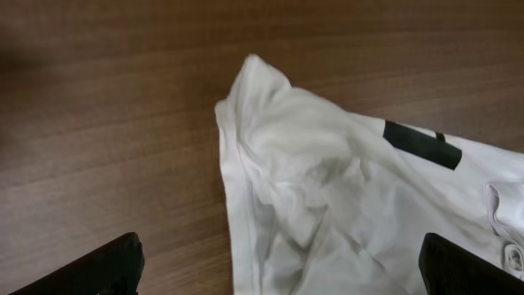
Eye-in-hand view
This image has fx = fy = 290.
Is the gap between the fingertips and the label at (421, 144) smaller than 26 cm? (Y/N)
Y
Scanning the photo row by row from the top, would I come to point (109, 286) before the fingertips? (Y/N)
N
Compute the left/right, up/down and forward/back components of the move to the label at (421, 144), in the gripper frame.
right: 12.5 cm, then down: 4.1 cm, then forward: 16.1 cm
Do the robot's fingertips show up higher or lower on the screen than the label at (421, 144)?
lower
